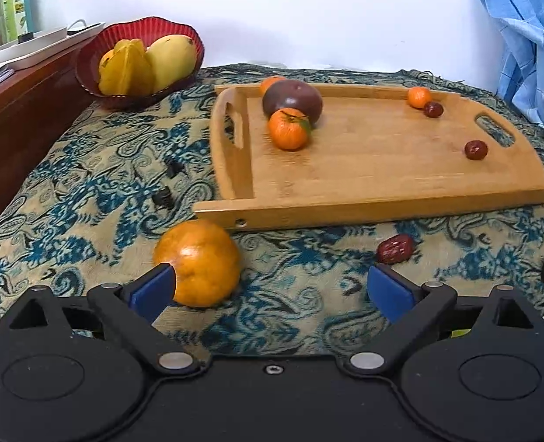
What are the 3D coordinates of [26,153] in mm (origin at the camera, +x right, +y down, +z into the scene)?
(-351, -86, 362)

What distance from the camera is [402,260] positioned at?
220 mm

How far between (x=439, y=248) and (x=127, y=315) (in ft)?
0.731

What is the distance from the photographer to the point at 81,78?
1.333 feet

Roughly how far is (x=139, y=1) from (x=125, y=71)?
0.335 metres

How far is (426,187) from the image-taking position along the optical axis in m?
0.273

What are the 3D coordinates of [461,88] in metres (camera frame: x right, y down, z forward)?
(0.389, -0.260, 0.545)

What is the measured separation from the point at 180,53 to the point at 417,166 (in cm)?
35.1

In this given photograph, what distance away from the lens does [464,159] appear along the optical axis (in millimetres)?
311

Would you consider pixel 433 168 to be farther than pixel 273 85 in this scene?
No

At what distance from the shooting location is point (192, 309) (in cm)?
19.7

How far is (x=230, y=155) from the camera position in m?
0.263

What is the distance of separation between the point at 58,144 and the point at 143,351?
1.392ft

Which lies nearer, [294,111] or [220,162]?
[220,162]

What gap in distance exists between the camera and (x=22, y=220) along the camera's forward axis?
0.844 feet

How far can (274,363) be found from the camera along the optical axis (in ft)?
0.211

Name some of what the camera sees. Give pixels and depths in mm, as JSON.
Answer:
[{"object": "bamboo tray", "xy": [362, 182], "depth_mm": 275}]

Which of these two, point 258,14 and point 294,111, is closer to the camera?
point 294,111
